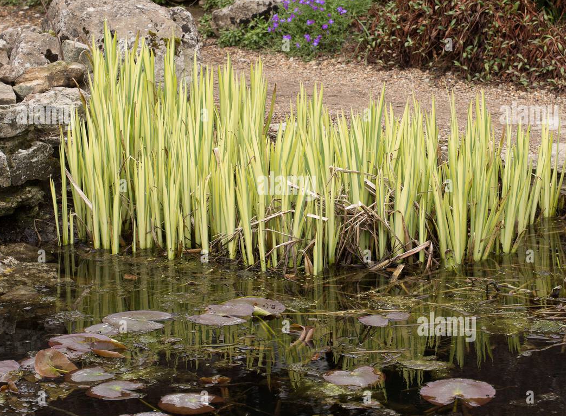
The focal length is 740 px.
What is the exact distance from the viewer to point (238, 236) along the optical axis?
12.5 feet

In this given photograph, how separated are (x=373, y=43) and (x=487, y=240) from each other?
3693 millimetres

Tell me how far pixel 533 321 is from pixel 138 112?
2323 mm

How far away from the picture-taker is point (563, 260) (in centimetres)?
384

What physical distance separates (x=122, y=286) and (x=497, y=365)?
1.81 m

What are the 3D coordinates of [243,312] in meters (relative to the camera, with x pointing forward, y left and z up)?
(3.19, 0.17, -0.45)

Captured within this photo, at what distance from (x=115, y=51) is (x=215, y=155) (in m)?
1.09

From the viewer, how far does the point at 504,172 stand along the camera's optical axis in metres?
3.90

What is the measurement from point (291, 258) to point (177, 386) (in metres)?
1.37

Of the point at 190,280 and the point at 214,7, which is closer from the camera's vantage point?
the point at 190,280

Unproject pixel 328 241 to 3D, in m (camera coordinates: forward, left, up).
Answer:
(3.77, -0.23, -0.17)

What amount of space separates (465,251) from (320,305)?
0.99 metres

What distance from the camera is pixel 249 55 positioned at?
7.44 metres

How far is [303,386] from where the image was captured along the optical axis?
2.60 meters

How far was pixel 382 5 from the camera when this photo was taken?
7697 millimetres

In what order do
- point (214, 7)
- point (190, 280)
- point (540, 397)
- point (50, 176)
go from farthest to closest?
point (214, 7), point (50, 176), point (190, 280), point (540, 397)

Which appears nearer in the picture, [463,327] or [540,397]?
[540,397]

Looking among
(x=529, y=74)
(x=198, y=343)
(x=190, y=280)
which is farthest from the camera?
(x=529, y=74)

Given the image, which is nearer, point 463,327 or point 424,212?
point 463,327

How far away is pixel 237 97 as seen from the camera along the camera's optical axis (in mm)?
4075

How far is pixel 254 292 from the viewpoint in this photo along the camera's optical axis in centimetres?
350

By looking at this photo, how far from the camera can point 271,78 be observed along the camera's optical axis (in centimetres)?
675

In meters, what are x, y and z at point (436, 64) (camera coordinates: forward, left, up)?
(6.91, -1.43, 1.34)
